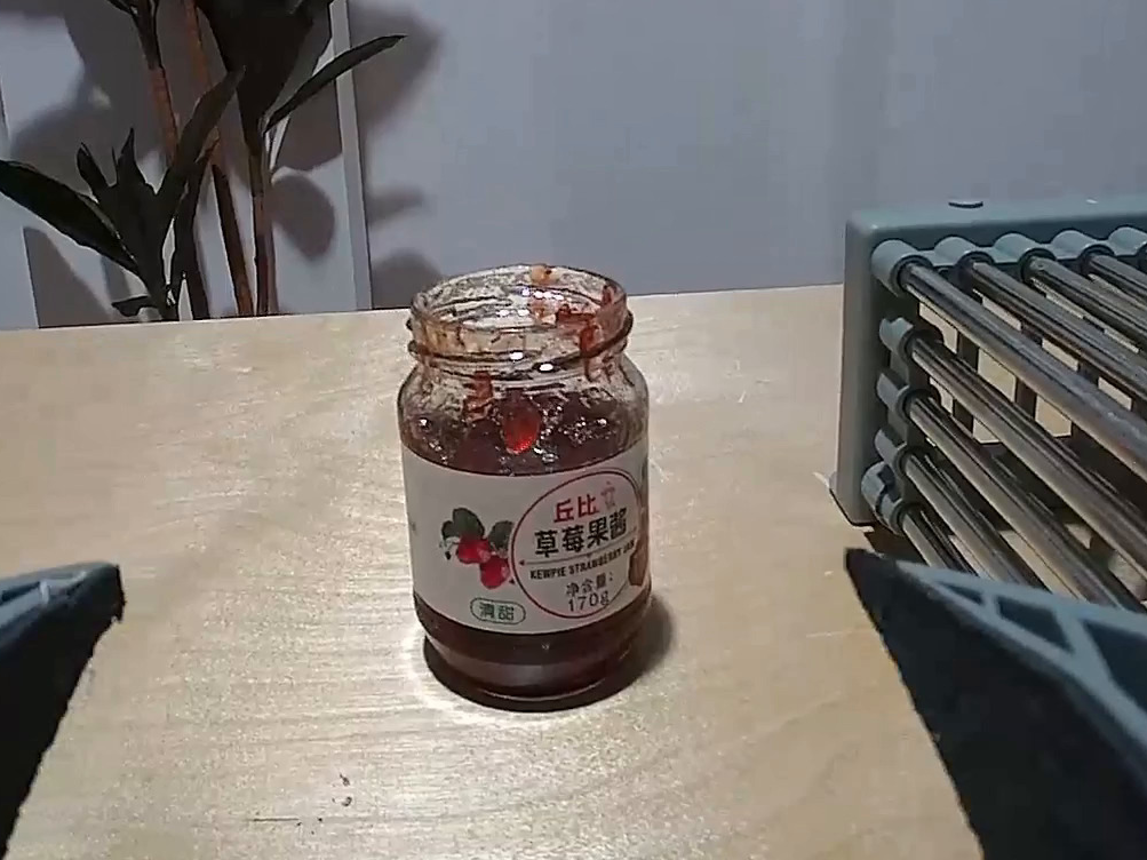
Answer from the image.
How wide is the jam jar from the gripper's point of view? A rough figure will do. Tell me briefly.
Approximately 2 inches.
distance from camera to the jam jar? A rough figure will do. Tell me briefly.
The jam jar sits about 9 inches away.
If you measured the jam jar with a tape, what would you get along its longest side? A rough figure will do. Tell me briefly.
Around 4 inches, longest side.
